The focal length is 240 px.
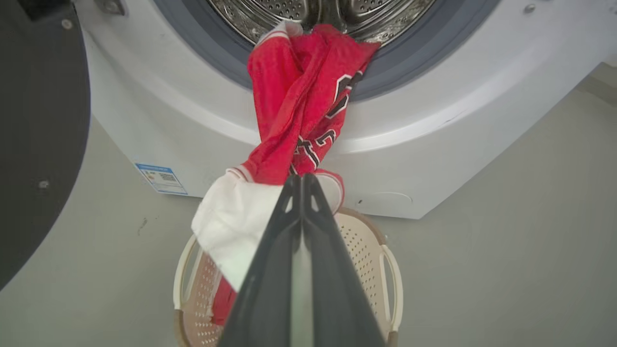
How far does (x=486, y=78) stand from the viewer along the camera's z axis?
0.27 meters

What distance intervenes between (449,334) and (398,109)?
449mm

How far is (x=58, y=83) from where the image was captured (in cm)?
21.0

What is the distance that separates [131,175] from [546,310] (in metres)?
1.00

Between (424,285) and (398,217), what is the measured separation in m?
0.15

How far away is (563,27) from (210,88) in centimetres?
38.8

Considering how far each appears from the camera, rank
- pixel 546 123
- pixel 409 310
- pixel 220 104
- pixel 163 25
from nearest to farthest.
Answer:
pixel 163 25
pixel 220 104
pixel 409 310
pixel 546 123

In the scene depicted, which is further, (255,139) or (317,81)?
(255,139)

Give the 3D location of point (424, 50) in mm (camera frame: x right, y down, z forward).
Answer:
(126, -126, 253)

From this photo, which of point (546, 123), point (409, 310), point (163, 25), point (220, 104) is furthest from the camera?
point (546, 123)

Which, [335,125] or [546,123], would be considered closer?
[335,125]

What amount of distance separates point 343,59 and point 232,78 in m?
0.14

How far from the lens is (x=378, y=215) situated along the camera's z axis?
574 millimetres

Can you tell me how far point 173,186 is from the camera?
0.51 meters

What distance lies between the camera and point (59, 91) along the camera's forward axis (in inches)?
8.40

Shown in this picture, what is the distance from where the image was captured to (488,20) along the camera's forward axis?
0.22 meters

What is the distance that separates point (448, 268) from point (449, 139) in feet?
1.15

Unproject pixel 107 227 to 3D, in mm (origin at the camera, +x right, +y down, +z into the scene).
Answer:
(-432, 131, 500)

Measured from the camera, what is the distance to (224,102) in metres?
0.33

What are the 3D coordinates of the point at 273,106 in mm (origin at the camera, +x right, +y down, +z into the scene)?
(-38, -68, 267)

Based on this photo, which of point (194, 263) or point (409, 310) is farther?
point (409, 310)

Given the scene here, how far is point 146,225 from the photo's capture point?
0.51 m

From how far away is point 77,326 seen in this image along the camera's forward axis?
0.40 meters
